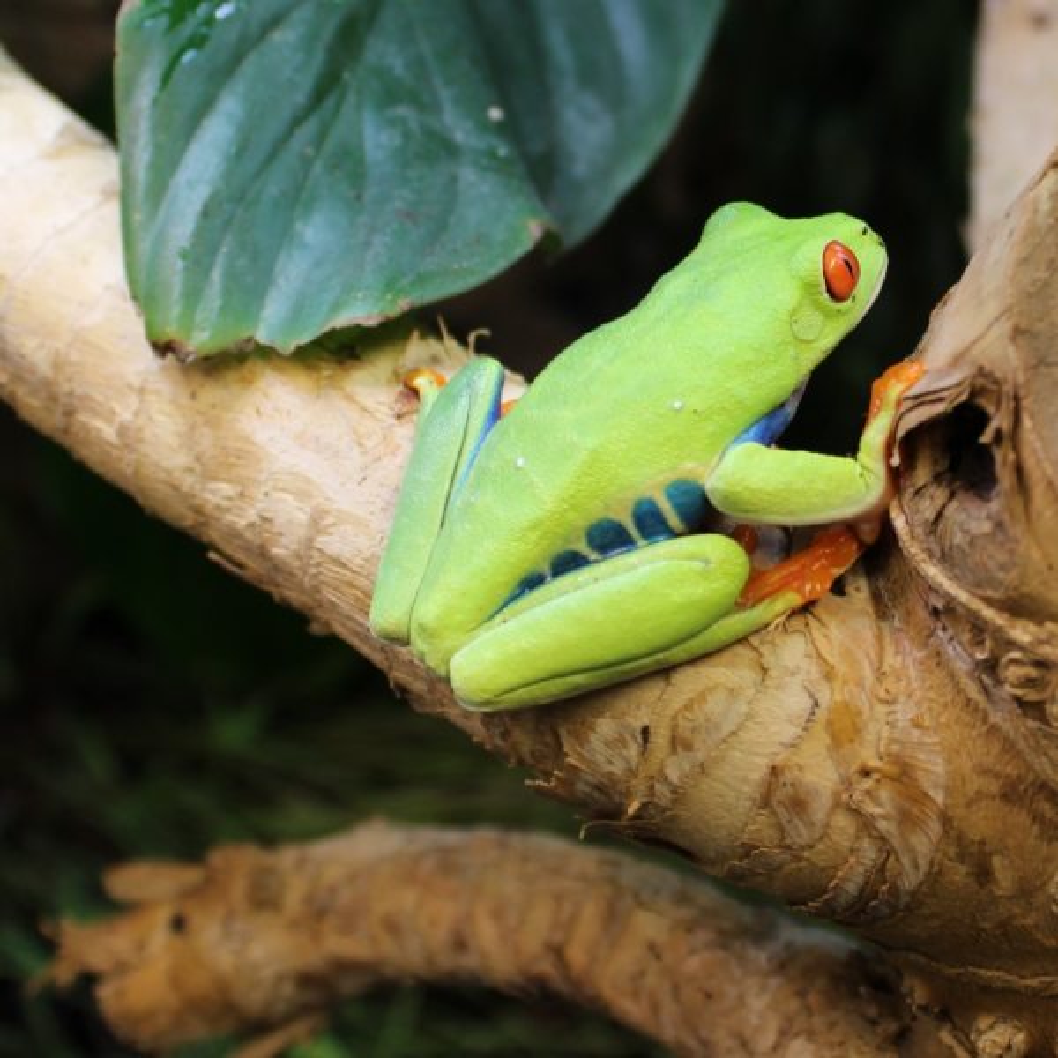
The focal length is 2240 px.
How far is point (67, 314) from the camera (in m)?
0.232
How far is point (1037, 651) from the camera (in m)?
0.181
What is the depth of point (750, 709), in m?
0.195
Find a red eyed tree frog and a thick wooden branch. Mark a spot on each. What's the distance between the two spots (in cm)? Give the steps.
Red eyed tree frog: at (640, 473), depth ≈ 20.1 cm
Thick wooden branch: at (468, 930), depth ≈ 24.3 cm
Offset in the image plane ≈ 5.1 cm
Depth offset = 24.3 − 20.1 = 4.2 cm
Distance = √(offset in the image plane² + depth offset²) = √(5.1² + 4.2²) = 6.6 cm
